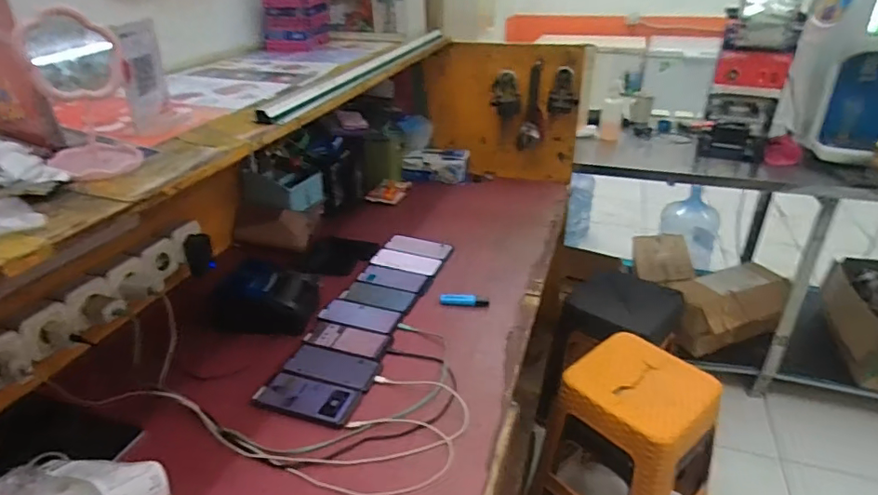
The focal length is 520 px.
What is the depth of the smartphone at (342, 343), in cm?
100.5
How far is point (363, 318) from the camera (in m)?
1.07
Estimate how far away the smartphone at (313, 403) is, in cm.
87.2
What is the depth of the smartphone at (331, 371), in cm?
93.7
